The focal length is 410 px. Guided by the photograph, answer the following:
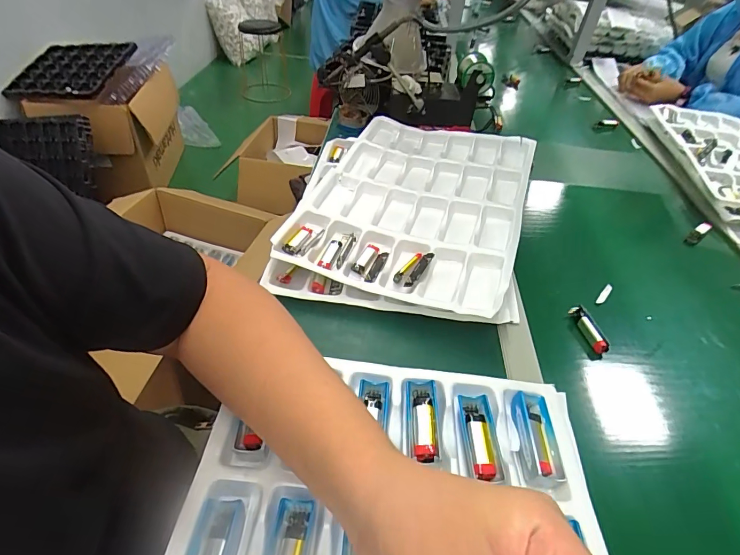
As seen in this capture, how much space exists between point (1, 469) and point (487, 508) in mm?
231

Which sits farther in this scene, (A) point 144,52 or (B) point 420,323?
(A) point 144,52

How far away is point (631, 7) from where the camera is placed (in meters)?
1.80

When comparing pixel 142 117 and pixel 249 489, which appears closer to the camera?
pixel 249 489

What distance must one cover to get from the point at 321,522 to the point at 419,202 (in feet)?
1.50

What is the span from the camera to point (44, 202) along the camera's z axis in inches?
8.84

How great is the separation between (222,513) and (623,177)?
38.39 inches

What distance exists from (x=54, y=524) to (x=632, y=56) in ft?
6.94

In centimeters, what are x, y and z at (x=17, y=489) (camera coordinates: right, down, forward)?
(-18.0, 10.8, 20.6)

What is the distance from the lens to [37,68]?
5.977ft

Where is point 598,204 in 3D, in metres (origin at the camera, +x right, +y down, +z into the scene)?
(0.520, -0.167, 0.935)

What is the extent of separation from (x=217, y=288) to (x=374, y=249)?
0.921 ft

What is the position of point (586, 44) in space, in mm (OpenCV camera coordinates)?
(839, -903, 1586)

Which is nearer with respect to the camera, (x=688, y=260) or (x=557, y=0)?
(x=688, y=260)

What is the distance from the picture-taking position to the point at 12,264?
7.87 inches

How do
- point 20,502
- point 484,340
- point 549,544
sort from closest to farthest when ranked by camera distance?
point 549,544 → point 20,502 → point 484,340

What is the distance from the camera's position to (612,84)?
1.37m

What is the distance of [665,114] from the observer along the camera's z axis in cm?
109.3

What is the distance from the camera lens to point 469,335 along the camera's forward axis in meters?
0.51

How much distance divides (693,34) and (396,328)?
5.274 ft

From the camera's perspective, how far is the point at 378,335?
1.740 ft

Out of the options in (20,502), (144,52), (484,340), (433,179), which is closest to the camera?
(20,502)

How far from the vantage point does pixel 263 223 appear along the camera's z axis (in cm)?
122.7
